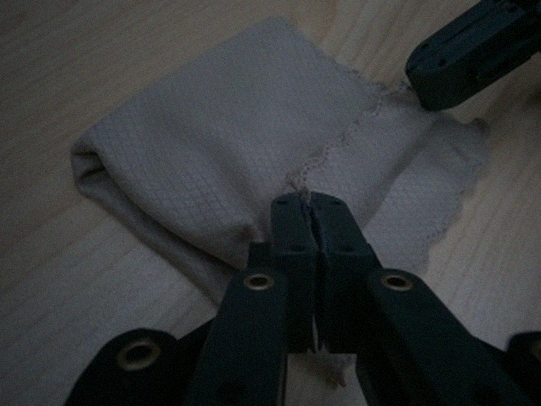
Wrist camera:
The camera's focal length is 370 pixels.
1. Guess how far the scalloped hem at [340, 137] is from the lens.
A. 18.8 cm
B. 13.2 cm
B.
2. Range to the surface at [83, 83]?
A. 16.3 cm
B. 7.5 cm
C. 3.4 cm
A.
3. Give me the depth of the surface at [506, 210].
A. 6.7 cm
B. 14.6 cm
B.
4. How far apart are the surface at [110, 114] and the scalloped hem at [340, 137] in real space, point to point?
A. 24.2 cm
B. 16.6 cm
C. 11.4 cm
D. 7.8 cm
D.
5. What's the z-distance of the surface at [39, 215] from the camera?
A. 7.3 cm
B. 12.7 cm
B.
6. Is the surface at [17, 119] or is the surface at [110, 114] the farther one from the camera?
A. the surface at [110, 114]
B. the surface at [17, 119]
B.
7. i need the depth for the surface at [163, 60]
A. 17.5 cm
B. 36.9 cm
A.
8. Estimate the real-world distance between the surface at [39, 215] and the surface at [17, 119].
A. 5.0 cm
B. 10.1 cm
A.
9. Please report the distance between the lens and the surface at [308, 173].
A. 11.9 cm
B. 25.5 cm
A.
